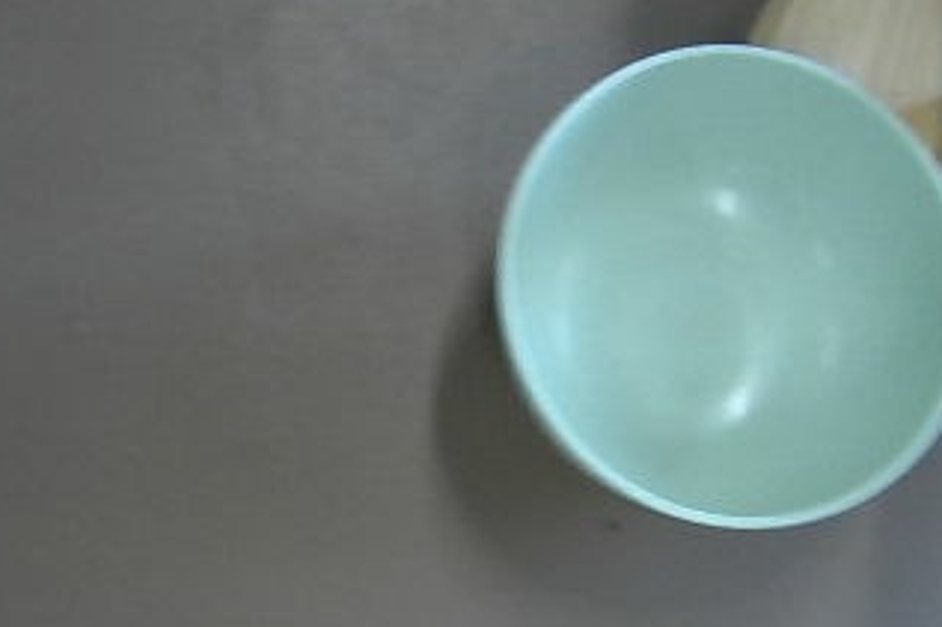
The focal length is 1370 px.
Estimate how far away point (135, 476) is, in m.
0.40
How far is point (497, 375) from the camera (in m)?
0.42
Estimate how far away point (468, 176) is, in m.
0.42
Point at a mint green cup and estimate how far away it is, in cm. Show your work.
Position in the image: (735, 268)
Edge pixels: (738, 49), (738, 527)
Apparent size = 527 - 49 = 478 px
Real size: about 13.2 cm
Depth = focal length * real size / apparent size = 1370 * 13.2 / 478 = 37.8 cm
